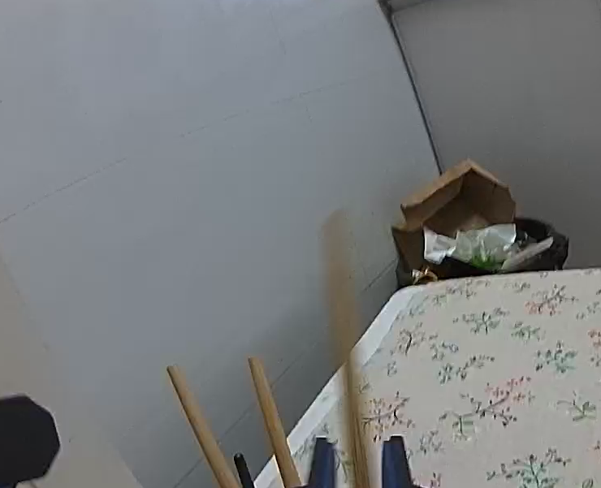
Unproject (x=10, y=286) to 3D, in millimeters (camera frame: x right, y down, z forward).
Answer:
(-165, 17, 250)

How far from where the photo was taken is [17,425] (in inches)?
3.53

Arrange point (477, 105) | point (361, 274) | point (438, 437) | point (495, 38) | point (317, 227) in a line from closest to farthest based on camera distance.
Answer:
1. point (438, 437)
2. point (317, 227)
3. point (361, 274)
4. point (495, 38)
5. point (477, 105)

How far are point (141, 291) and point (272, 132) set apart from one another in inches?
10.89

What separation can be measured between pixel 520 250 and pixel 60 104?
0.599m

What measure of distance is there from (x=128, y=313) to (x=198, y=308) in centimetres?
8.6

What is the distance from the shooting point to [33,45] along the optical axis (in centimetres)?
39.7

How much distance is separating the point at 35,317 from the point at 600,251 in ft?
3.065

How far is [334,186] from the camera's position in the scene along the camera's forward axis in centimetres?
72.4

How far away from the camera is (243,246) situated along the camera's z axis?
57.8 cm

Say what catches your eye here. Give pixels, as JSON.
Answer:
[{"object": "blurred bamboo chopstick", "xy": [359, 444]}]

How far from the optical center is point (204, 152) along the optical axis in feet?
1.801

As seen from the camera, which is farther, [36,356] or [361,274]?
[361,274]

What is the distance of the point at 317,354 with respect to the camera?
0.650 meters

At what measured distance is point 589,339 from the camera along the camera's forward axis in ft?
1.269

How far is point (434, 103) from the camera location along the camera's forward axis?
3.102 feet

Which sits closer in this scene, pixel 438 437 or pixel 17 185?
pixel 438 437

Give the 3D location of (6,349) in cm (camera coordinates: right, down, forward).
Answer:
(-16.7, 5.1, 24.1)
